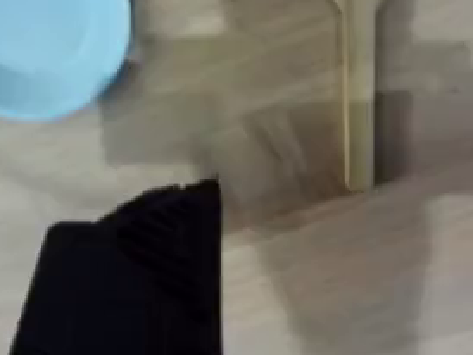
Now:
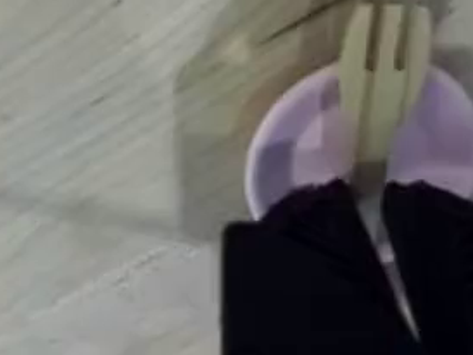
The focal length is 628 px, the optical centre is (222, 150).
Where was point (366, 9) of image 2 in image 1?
moved
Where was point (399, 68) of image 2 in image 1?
moved
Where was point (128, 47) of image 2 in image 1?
out of view
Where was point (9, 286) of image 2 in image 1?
[450, 19]
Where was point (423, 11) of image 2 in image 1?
moved
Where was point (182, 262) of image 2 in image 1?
out of view
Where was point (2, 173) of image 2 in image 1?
out of view
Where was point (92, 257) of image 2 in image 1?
out of view
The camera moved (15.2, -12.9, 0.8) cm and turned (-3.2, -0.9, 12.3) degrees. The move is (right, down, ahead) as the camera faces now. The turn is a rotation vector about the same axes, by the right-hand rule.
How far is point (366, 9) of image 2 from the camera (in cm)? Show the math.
Match in image 1: it moved, so can't triangulate
Estimated depth ≈ 19.0 cm
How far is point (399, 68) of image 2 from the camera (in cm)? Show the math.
Match in image 1: it moved, so can't triangulate
Estimated depth ≈ 19.1 cm
